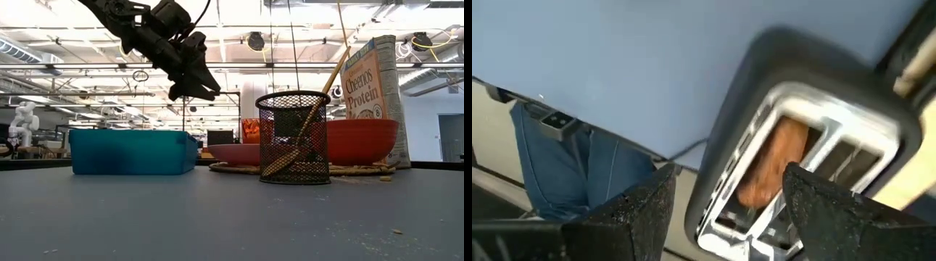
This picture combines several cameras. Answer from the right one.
**The toaster at (762, 80) closer than 7.1in to the fingertips?**
yes

